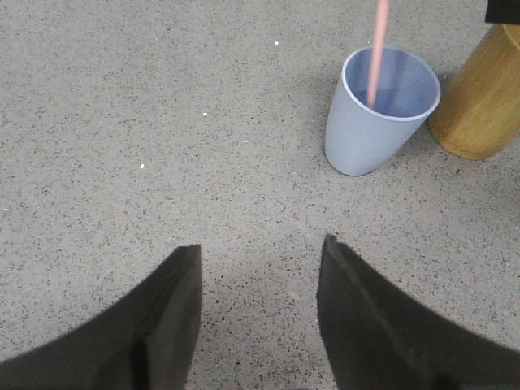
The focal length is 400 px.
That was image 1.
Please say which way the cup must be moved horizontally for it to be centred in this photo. left
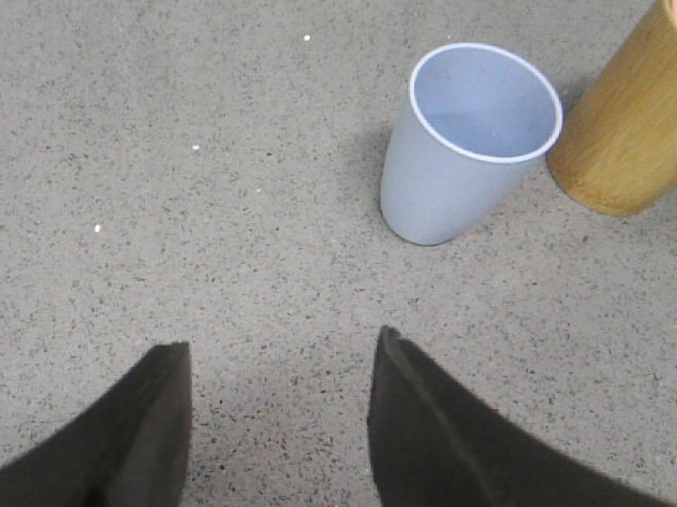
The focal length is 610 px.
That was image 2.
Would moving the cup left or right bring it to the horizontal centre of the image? left
